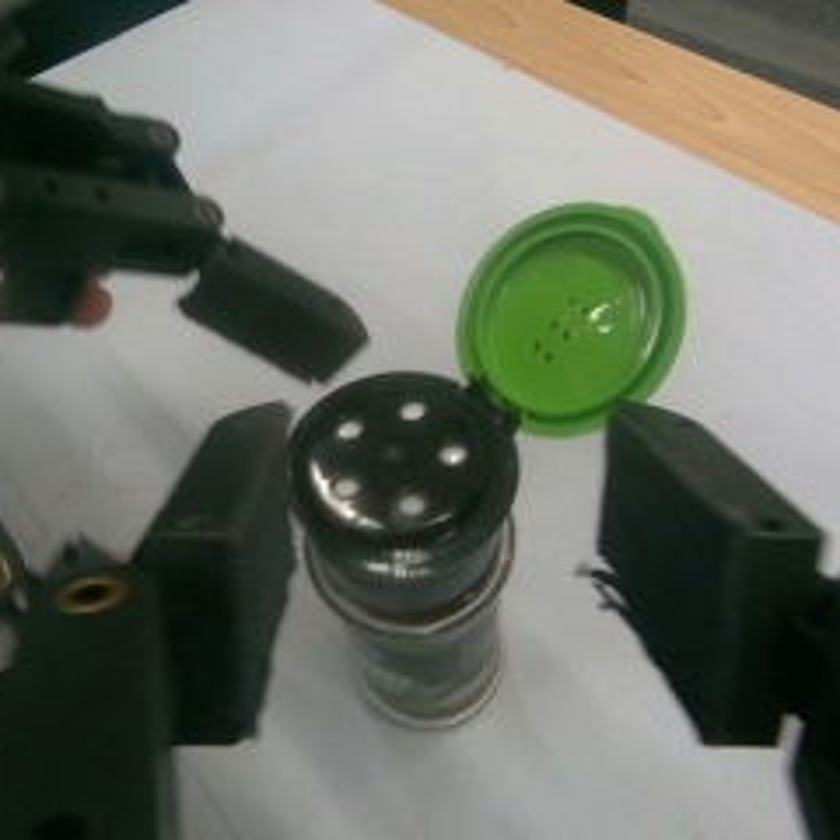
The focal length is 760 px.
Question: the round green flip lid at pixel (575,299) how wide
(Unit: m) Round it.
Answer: 0.04 m wide.

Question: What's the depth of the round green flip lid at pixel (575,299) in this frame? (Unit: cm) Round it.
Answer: The round green flip lid at pixel (575,299) sits about 13 cm away.

